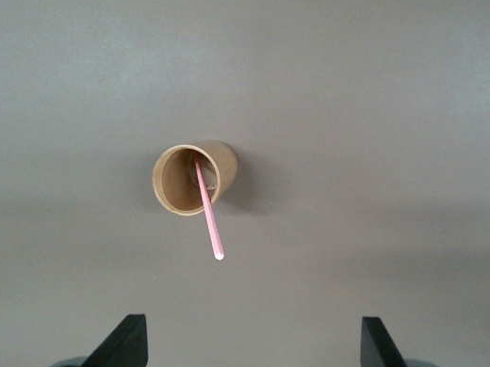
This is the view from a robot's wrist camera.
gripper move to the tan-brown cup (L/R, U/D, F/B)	0.124 metres left, 0.047 metres up, 0.308 metres forward
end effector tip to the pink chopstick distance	0.217 metres
